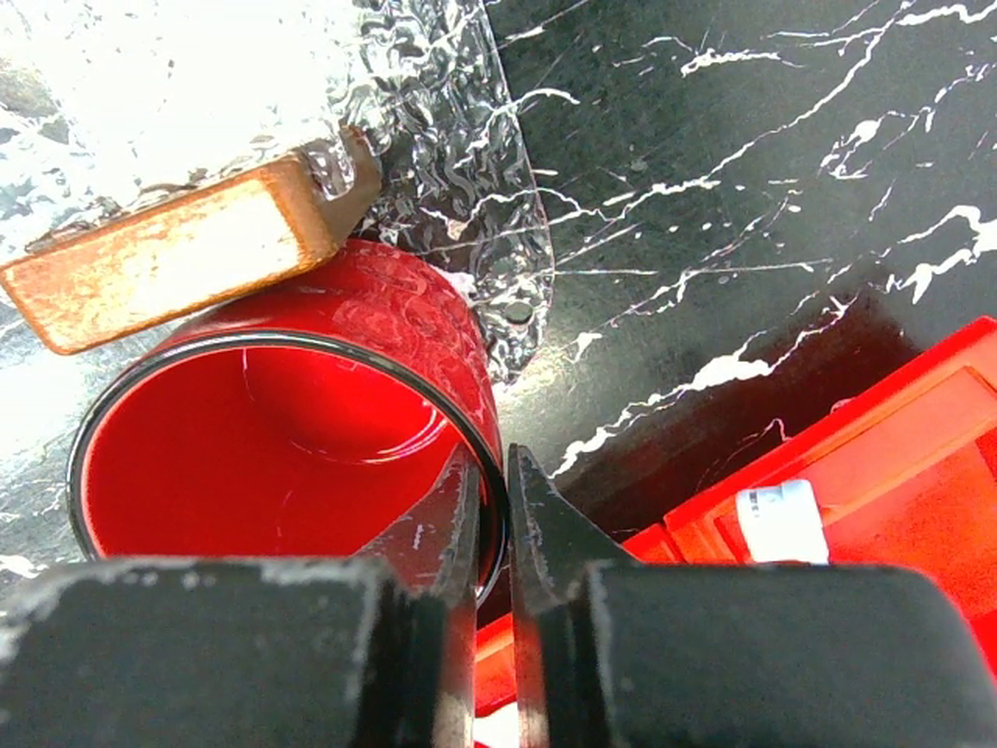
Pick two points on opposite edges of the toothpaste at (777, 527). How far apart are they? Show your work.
True span ≈ 2.3 cm
Edges: (744, 535), (822, 518)
Apparent span = √((822 - 744)² + (535 - 518)²) = 80 px
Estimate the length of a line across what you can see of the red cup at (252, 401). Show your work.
True span ≈ 7.3 cm
Edges: (109, 388), (497, 424)
Apparent span = √((497 - 109)² + (424 - 388)²) = 390 px
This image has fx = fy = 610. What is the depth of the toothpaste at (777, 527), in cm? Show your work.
Distance = focal length · true span / apparent span = 610 · 2.3 / 80 = 17.5 cm
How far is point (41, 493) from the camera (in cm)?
22.4
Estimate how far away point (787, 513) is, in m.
0.177
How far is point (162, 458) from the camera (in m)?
0.141
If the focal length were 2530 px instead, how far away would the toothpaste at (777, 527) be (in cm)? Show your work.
Distance = focal length · true span / apparent span = 2530 · 2.3 / 80 = 72.7 cm
